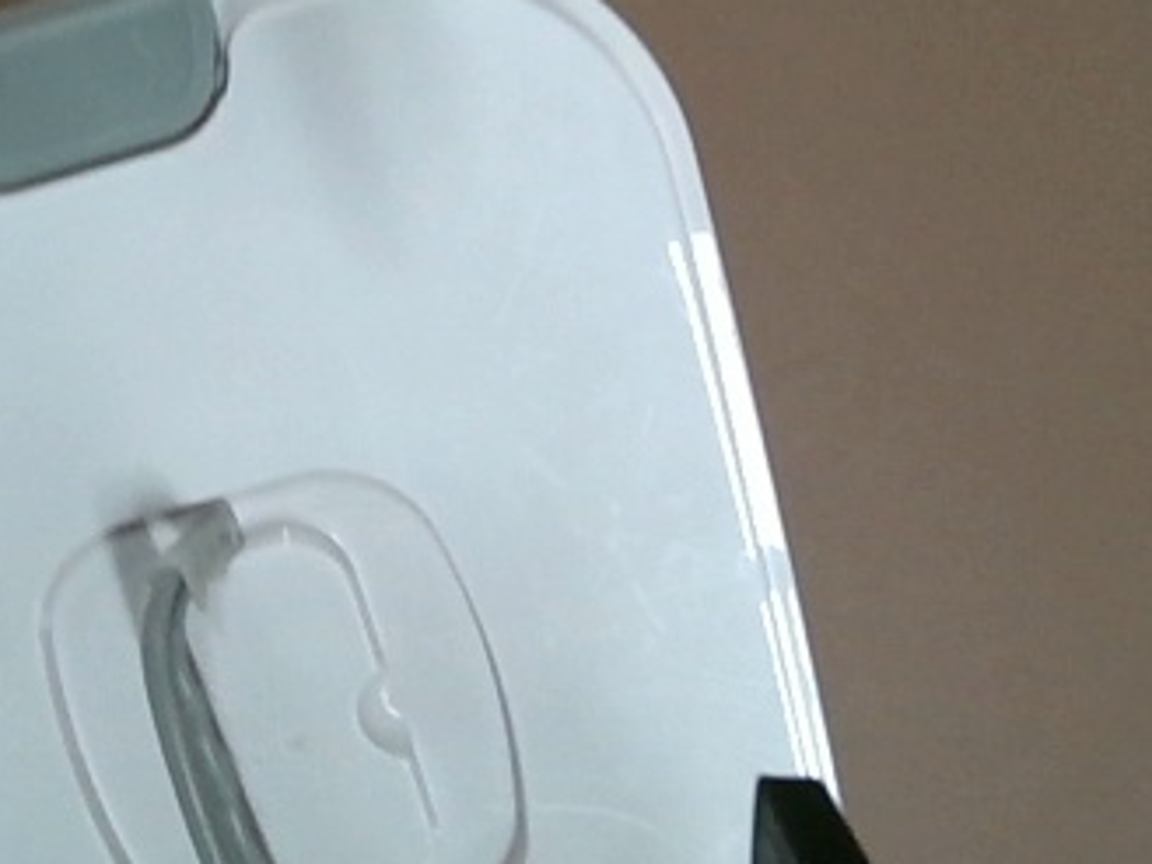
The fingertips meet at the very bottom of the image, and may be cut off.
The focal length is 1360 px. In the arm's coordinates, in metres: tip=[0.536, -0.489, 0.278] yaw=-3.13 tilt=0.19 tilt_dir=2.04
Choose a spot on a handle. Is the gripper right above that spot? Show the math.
Handle: pixel (225, 760)
Going straight down, the gripper lands at: (338, 473)
Offset right in the picture ≈ -0.028 m
Offset up in the picture ≈ -0.064 m
Picture right, in the arm's axes = (cos(yaw), sin(yaw)) = (cos(-3.13), sin(-3.13)) = (-1.000, -0.012)
Picture up, in the arm's axes = (-sin(yaw), cos(yaw)) = (0.012, -1.000)
Move = offset right × picture right + offset up × picture up = -0.028 × (-1.000, -0.012) + (-0.064) × (0.012, -1.000) = (0.027, 0.064) m
New position = tip + move = (0.536, -0.489) + (0.027, 0.064) = (0.563, -0.425) m
Distance to move = √(0.027² + 0.064²) = 0.069 m
Lined up (within 0.02 m)? 0.069 ≥ 0.02, so no
